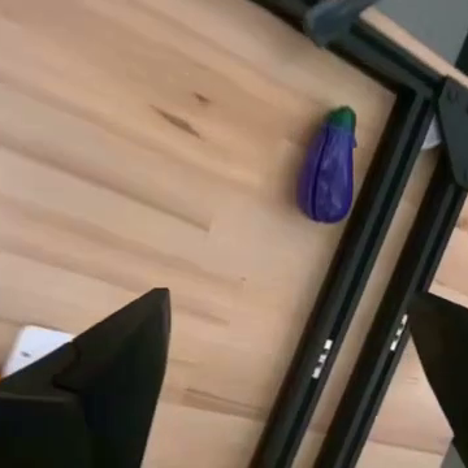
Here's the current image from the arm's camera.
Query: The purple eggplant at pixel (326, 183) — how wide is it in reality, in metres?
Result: 0.030 m.
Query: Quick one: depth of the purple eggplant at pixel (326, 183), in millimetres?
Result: 264 mm.
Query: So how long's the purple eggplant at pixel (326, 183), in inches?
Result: 2.8 in.
